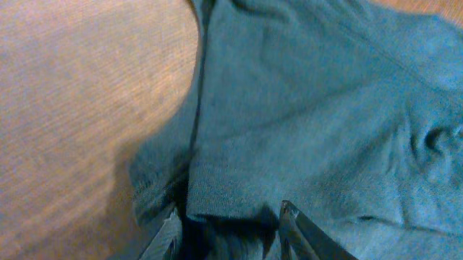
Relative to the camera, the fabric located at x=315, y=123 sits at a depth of 14.8 cm.
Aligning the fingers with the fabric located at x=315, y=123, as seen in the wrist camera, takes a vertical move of 1.1 cm up.
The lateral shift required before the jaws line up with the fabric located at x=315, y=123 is 5.3 cm to the right.
